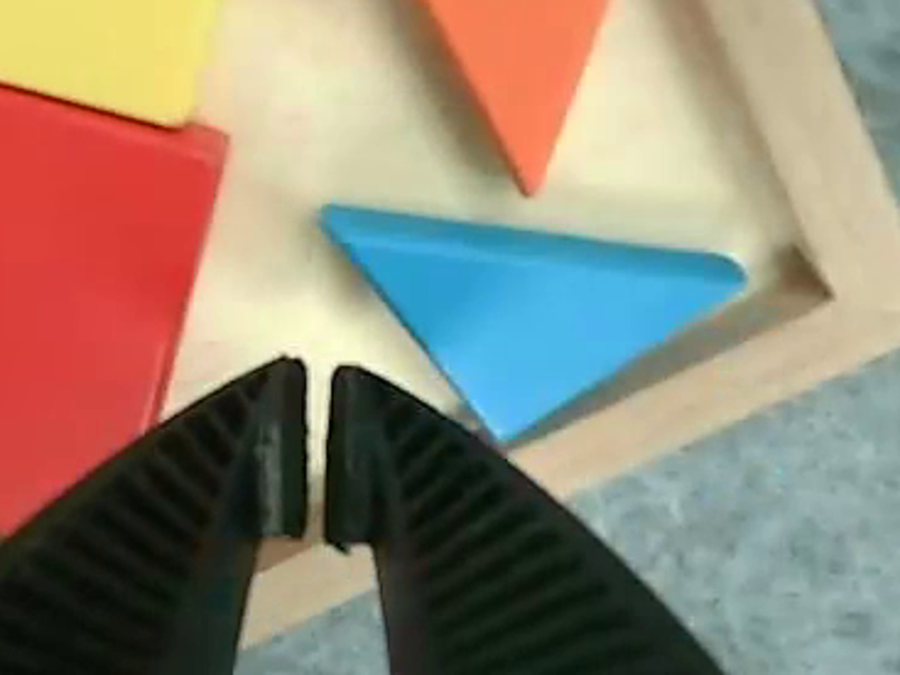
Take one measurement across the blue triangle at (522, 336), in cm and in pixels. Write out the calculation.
Real span ~ 2.5 cm
Edge pixels: (509, 440), (536, 231)
Span in the image = sqrt((536 - 509)**2 + (440 - 231)**2) = 211 px
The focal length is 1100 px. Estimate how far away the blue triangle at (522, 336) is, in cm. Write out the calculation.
Distance = focal length * real span / span in the image = 1100 * 2.5 / 211 = 13.0 cm
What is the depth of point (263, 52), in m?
0.122
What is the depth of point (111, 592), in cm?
8.8
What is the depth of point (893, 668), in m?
0.154
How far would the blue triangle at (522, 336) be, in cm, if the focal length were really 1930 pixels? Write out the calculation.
Distance = focal length * real span / span in the image = 1930 * 2.5 / 211 = 22.9 cm
